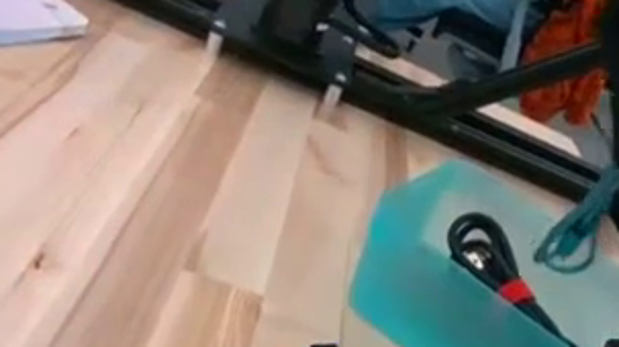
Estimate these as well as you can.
What's the depth of the surface at <205, 21> in this frame?
601 mm

What's the depth of the surface at <213, 196> in this frame?
414 mm

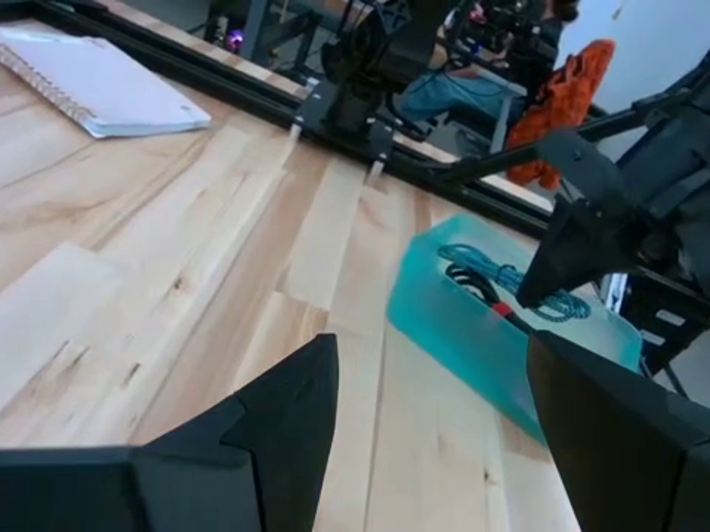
What's the depth of the surface at <524, 424> in this frame?
338 mm

What's the depth of the surface at <573, 110> in this frame?
2033 mm

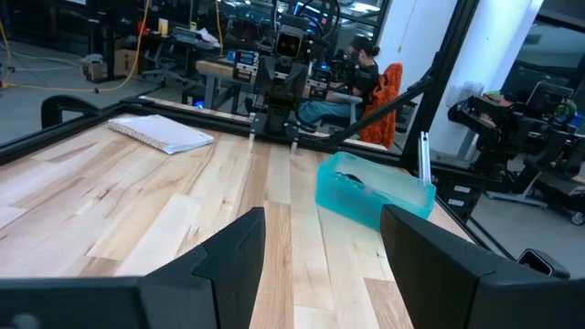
What's the depth of the surface at <174, 26> in this frame?
3924 mm

What's the depth of the surface at <48, 275> in this frame?
266 mm

